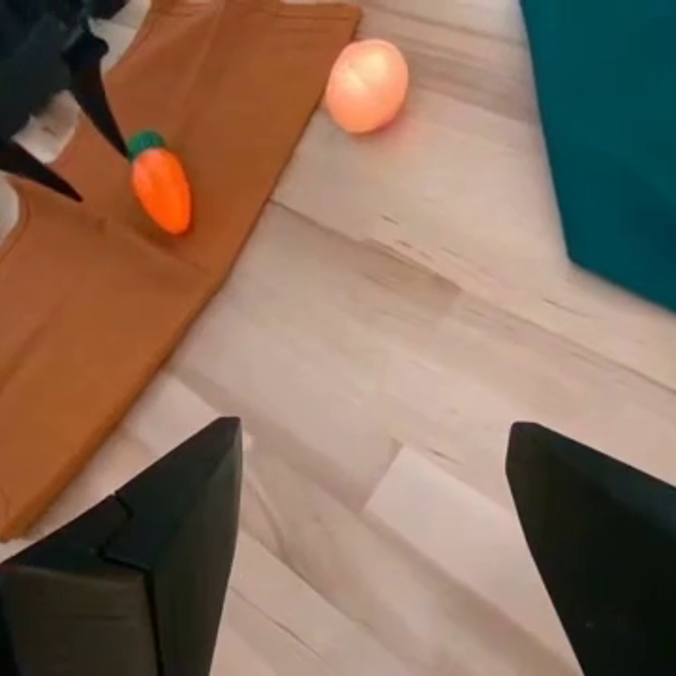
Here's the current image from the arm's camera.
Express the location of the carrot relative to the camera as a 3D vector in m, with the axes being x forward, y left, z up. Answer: (0.436, 0.109, 0.120)
